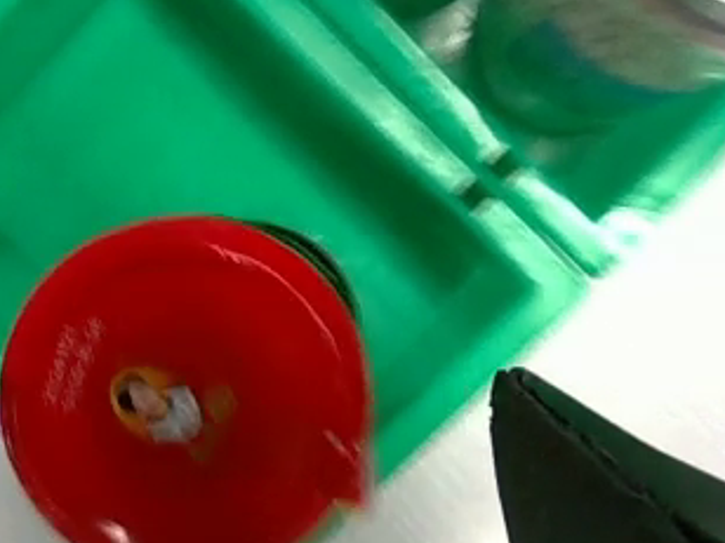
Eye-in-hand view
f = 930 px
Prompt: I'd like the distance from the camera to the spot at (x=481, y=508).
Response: About 30 centimetres.

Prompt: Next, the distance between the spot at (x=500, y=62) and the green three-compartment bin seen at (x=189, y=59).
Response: About 9 centimetres.

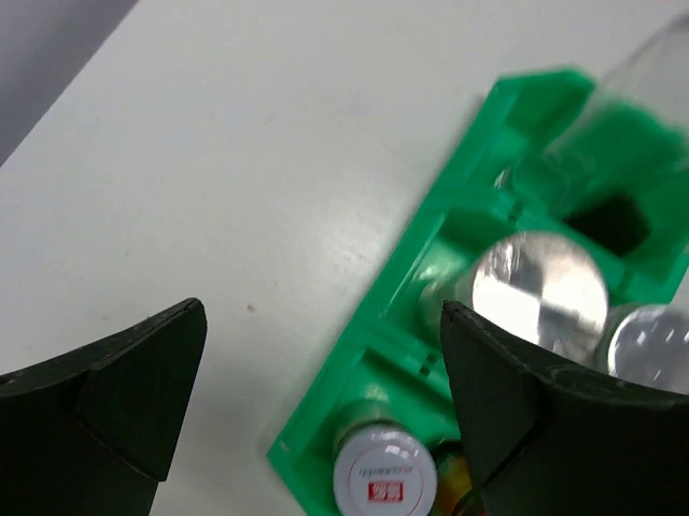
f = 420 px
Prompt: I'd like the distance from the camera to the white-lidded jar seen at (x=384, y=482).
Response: About 24 centimetres.

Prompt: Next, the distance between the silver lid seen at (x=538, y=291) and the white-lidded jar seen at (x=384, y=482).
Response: About 14 centimetres.

